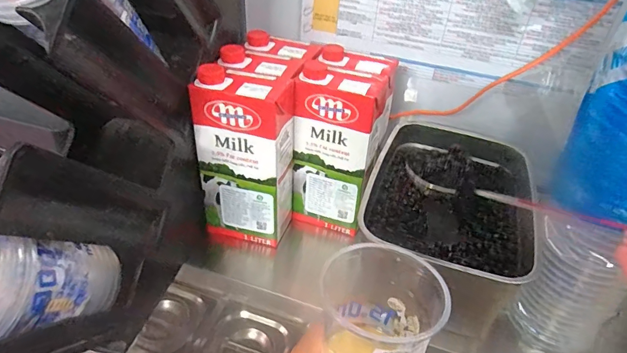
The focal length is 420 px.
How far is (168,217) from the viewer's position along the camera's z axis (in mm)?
445

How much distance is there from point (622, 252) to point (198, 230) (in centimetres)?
41.8

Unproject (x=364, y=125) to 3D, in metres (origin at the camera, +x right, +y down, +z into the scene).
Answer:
(0.055, -0.055, 0.448)

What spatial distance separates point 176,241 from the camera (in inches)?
18.50

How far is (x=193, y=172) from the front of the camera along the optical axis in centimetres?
47.1

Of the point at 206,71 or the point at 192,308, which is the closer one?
the point at 206,71

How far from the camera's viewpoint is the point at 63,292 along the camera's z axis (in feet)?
1.051

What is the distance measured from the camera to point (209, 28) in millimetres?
466

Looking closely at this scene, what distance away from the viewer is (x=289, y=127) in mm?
478

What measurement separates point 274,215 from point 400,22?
1.060ft

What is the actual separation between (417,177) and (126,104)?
26.4 cm

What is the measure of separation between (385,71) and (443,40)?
0.528ft

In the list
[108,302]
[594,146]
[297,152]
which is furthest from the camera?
[297,152]

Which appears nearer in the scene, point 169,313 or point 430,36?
point 430,36

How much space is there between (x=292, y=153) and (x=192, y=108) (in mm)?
124

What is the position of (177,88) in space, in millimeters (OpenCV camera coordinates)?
(-132, -86, 415)

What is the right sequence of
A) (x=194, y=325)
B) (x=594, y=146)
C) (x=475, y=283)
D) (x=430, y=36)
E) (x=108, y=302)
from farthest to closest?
(x=194, y=325) → (x=430, y=36) → (x=475, y=283) → (x=108, y=302) → (x=594, y=146)

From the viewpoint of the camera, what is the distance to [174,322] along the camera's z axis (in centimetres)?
83.1

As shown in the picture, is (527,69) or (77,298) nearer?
(77,298)

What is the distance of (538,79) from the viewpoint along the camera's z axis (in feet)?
1.555

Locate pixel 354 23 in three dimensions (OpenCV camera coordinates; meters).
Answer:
(0.059, -0.221, 0.607)

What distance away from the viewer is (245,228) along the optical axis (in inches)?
20.15

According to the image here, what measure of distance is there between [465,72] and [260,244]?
14.76 inches
